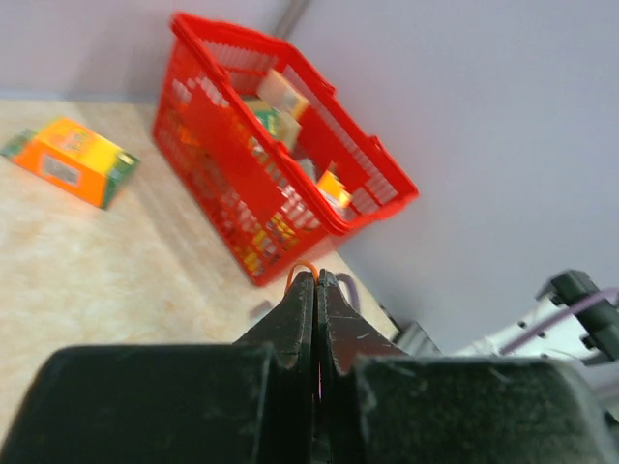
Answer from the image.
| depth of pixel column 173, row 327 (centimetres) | 53.7 |
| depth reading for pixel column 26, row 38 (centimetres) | 56.4 |
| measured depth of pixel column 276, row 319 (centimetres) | 9.5 |
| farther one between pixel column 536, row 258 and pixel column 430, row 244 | pixel column 430, row 244 |
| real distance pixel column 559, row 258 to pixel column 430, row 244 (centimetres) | 23.7 |
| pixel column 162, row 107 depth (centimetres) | 68.4 |
